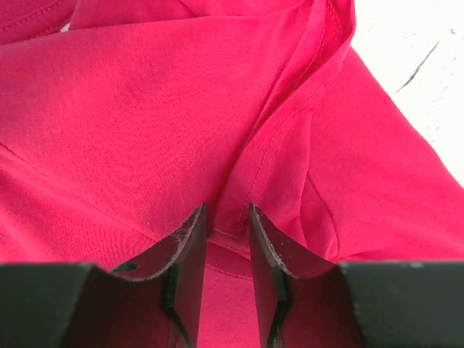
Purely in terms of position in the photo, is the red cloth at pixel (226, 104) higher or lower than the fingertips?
In the photo, the red cloth at pixel (226, 104) appears higher than the fingertips.
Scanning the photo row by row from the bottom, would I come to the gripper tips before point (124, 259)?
No.
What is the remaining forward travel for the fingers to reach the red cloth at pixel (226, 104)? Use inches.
1.8 in or so.
